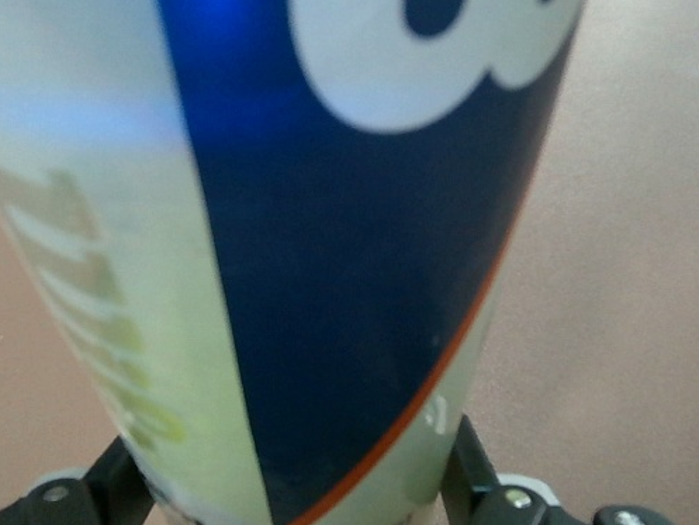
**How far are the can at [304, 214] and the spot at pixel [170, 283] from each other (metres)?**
0.019 metres.

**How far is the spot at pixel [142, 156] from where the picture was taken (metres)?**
0.058 metres.

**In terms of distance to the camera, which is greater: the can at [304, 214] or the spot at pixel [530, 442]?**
The spot at pixel [530, 442].

